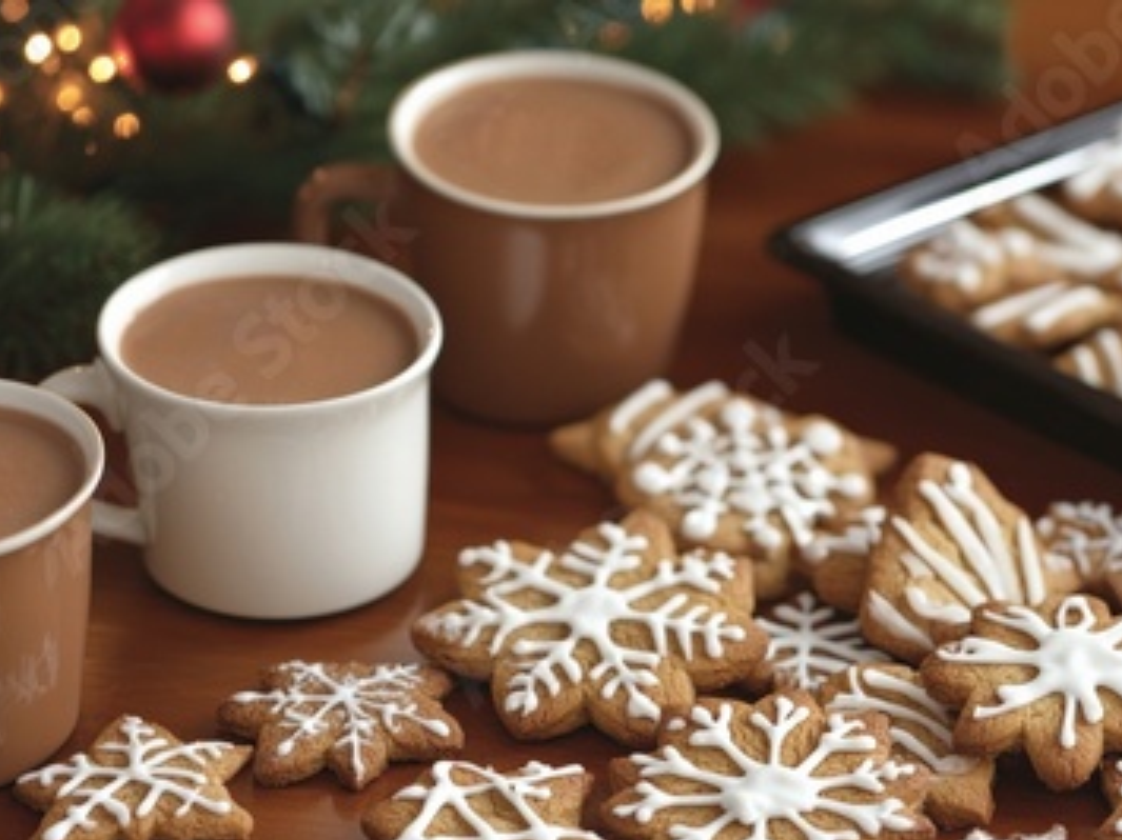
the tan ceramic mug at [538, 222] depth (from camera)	1033 millimeters.
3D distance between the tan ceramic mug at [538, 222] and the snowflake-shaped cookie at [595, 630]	131 millimeters.
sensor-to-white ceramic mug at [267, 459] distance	958 millimeters.
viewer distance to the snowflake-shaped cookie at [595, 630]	961 millimeters.
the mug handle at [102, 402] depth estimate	974 millimeters.
